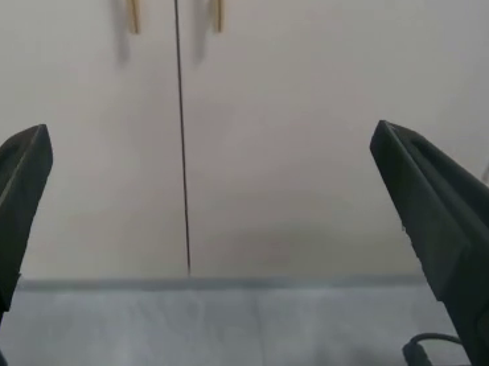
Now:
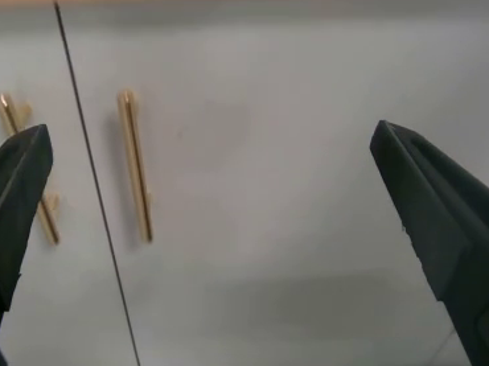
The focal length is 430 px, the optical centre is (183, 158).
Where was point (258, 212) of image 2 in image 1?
[288, 107]
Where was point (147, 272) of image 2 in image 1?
[198, 164]
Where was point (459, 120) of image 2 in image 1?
[435, 31]
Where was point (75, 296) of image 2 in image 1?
[139, 187]
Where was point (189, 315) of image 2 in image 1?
[226, 211]
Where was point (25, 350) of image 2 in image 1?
[89, 244]
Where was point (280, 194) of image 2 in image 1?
[305, 92]
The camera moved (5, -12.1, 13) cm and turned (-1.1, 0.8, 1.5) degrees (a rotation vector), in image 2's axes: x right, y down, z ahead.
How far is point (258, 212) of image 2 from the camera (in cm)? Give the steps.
Match in image 1: (288, 107)
Lens distortion: small
Without the rotation = (288, 107) rotated by (1.1, -0.8, -1.5) degrees = (280, 96)
Parallax in y = 96 − 212 = -116 px
Pixels from centre = 96 − 158 = -62 px
Depth = (focal length × move down − pixels from centre × move ahead) / parallax = (430 × (-12.1) − (-62) × 13) / (-116) = (-5203 − (-806)) / (-116) = -4397 / (-116) = 37.9 cm
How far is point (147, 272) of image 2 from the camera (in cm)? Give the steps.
Match in image 1: (198, 164)
Lens distortion: small
Without the rotation = (198, 164) rotated by (1.1, -0.8, -1.5) degrees = (192, 155)
Parallax in y = 155 − 272 = -117 px
Pixels from centre = 155 − 158 = -3 px
Depth = (focal length × move down − pixels from centre × move ahead) / parallax = (430 × (-12.1) − (-3) × 13) / (-117) = (-5203 − (-39)) / (-117) = -5164 / (-117) = 44.1 cm
